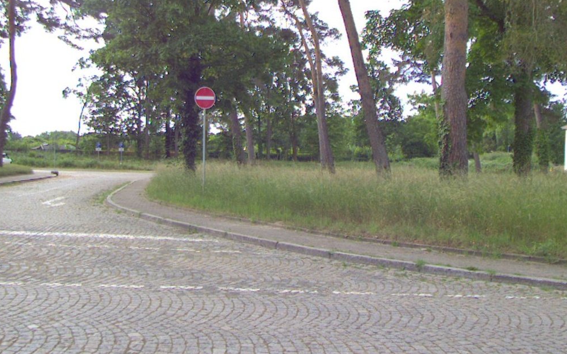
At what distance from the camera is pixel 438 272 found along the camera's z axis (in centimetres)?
863

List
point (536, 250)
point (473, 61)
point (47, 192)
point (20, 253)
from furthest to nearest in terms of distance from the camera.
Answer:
point (473, 61) → point (47, 192) → point (536, 250) → point (20, 253)

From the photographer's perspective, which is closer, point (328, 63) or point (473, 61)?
point (473, 61)

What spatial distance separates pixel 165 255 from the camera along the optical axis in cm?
855

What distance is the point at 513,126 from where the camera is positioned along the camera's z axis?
72.9 ft

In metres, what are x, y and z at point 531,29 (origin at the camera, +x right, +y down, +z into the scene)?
(4.52, -2.61, 11.02)

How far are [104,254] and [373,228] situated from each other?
5.20m

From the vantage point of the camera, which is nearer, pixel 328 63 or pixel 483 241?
pixel 483 241

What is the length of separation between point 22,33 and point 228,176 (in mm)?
33559

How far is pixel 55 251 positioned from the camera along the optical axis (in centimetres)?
838

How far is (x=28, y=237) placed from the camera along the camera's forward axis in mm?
9370

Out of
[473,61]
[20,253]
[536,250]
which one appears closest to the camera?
[20,253]

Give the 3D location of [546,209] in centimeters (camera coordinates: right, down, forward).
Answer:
(441, 52, 1030)

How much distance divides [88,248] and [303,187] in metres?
5.80

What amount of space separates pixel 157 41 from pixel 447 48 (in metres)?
9.82

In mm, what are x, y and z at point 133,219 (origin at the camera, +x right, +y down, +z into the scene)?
(-3611, 981, 13152)

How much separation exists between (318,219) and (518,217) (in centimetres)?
363

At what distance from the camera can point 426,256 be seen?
9217 millimetres

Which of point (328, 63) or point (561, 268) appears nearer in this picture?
point (561, 268)

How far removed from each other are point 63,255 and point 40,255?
33 cm

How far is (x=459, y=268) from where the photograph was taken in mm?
8729

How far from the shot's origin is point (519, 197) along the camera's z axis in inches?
410

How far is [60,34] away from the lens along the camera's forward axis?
3607cm
